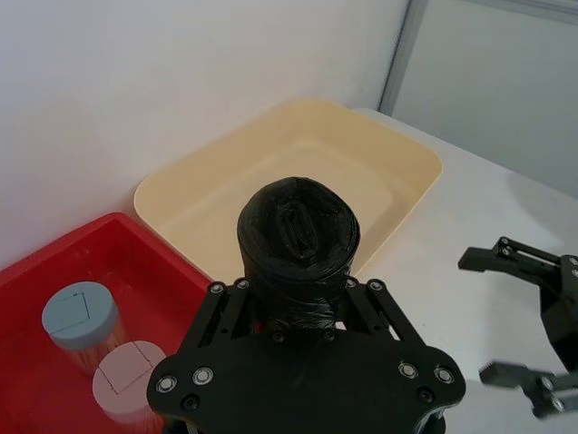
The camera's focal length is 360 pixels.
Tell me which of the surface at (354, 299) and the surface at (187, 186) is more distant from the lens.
the surface at (187, 186)
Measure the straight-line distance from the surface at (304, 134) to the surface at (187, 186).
10.0 in
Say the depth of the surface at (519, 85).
27.9 in
